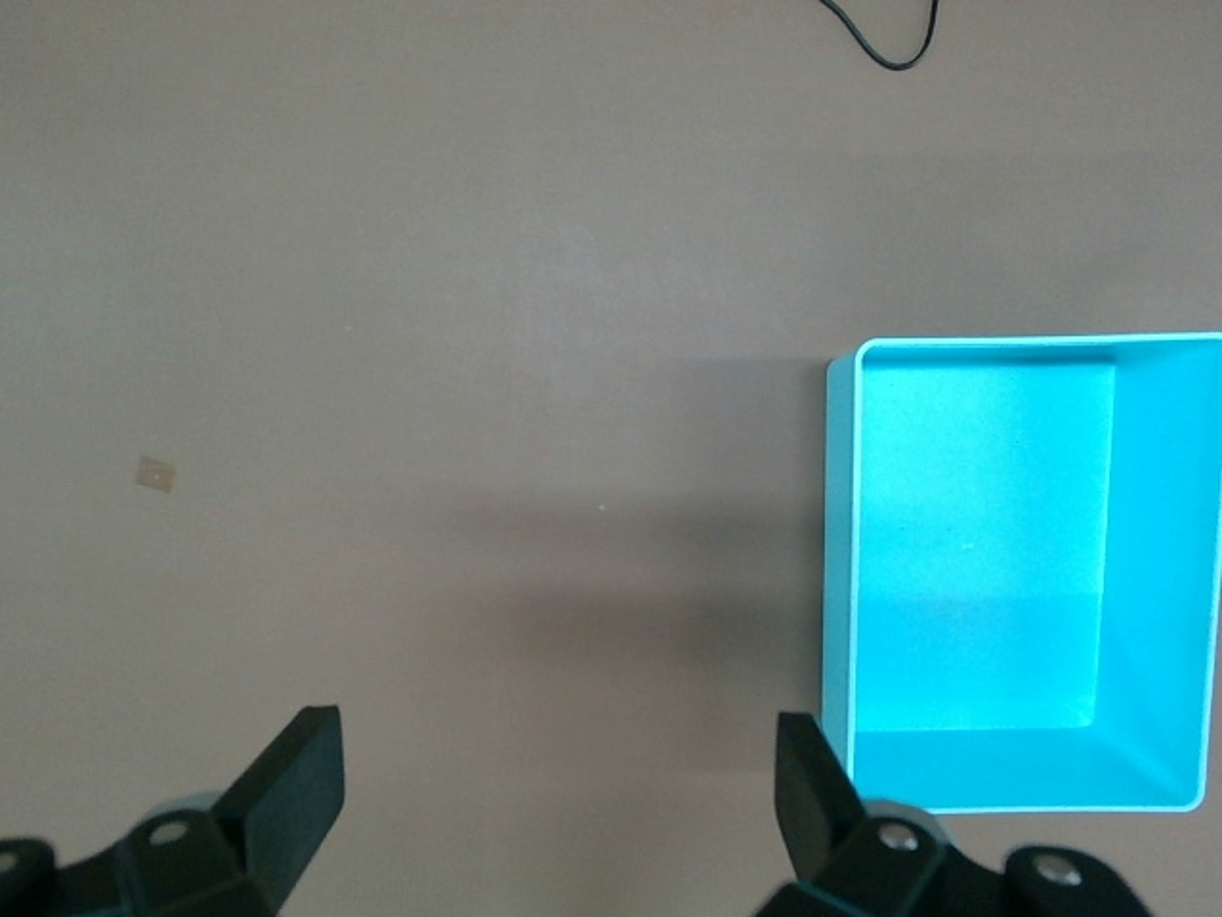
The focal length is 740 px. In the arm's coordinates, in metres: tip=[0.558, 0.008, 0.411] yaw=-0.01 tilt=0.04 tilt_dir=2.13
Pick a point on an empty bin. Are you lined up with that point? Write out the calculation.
Empty bin: at (839, 554)
Spot straight below the gripper: (609, 495)
Error right in the image ≈ 0.165 m
Error up in the image ≈ -0.039 m
Image right, in the arm's axes = (cos(yaw), sin(yaw)) = (cos(-0.01), sin(-0.01)) = (1.000, -0.010)
Image up, in the arm's axes = (-sin(yaw), cos(yaw)) = (0.010, 1.000)
Move = error right × image right + error up × image up = 0.165 × (1.000, -0.010) + (-0.039) × (0.010, 1.000) = (0.165, -0.041) m
Target = tip + move = (0.558, 0.008) + (0.165, -0.041) = (0.723, -0.033) m
Distance to move = √(0.165² + (-0.041)²) = 0.170 m
Lined up (within 0.02 m)? 0.170 ≥ 0.02, so no
